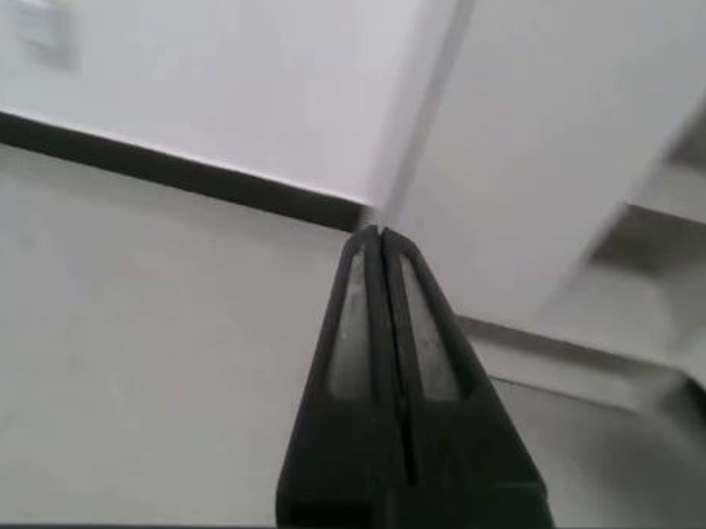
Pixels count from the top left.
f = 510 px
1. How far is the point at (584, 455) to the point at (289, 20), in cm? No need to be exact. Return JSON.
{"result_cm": 75}
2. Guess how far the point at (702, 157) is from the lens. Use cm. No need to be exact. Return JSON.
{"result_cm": 69}
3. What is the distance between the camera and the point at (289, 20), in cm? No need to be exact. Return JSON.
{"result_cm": 69}
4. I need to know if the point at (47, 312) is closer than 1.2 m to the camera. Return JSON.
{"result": true}
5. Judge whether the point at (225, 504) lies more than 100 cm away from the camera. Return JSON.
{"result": false}
